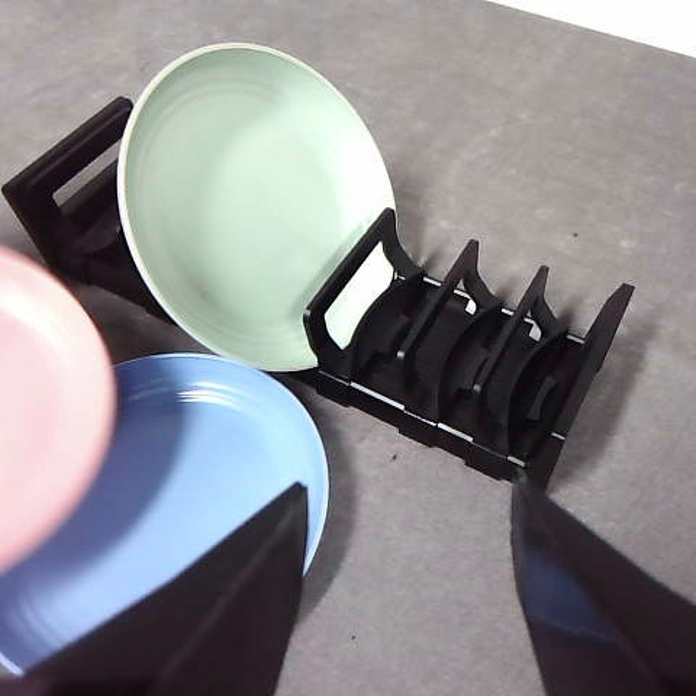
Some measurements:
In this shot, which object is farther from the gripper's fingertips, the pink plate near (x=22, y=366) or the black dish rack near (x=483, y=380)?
the pink plate
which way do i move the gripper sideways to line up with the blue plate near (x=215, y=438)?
left
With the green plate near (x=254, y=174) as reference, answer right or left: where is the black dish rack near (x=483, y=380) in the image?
right
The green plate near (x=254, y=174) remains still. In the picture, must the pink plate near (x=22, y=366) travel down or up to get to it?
up
